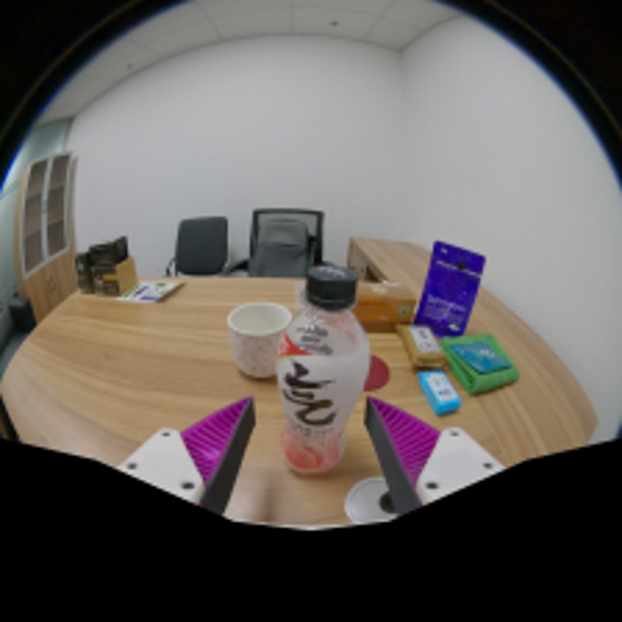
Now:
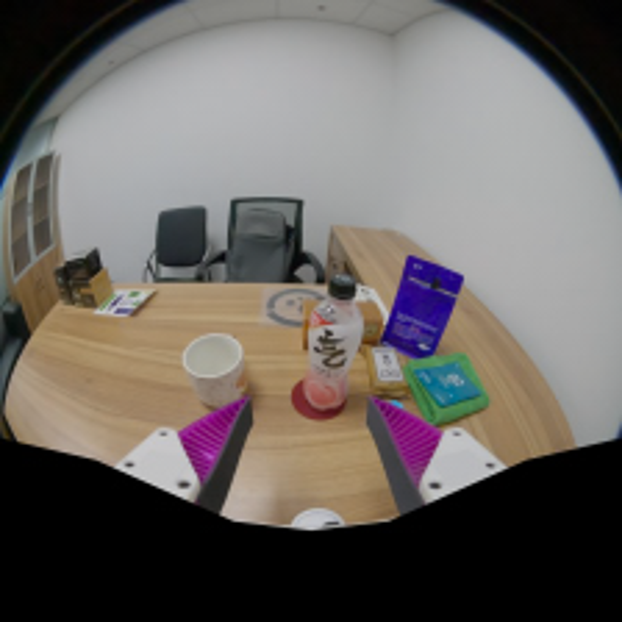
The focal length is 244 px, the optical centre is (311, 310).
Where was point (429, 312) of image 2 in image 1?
[456, 293]
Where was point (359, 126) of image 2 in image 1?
[374, 141]
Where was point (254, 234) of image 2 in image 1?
[276, 242]
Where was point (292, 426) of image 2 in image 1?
hidden
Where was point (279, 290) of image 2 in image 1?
hidden
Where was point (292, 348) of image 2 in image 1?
hidden
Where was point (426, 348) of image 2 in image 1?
[456, 328]
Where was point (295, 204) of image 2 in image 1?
[316, 215]
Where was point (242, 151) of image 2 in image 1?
[263, 164]
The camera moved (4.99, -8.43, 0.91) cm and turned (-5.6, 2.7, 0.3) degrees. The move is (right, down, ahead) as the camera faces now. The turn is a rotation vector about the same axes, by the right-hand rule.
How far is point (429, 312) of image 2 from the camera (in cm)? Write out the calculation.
Same point in image 1: (456, 293)
Lens distortion: too large to triangulate
Depth by eye ≈ 43.3 cm
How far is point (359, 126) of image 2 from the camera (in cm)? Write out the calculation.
Same point in image 1: (374, 141)
Lens distortion: too large to triangulate
Depth by eye ≈ 127.5 cm
